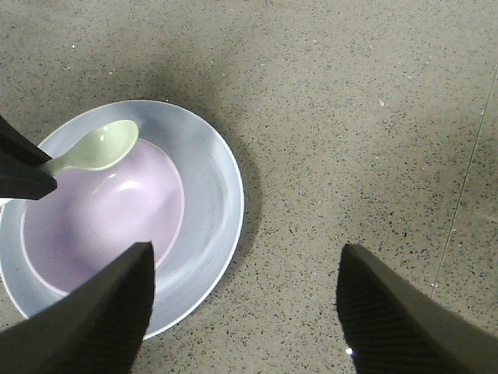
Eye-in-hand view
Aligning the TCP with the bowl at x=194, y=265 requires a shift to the left.
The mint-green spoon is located 198 millimeters from the end effector's fingertips.
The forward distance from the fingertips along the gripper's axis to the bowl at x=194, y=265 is 180 millimeters.
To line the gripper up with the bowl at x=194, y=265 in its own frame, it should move 45 millimeters left and 119 millimeters down.
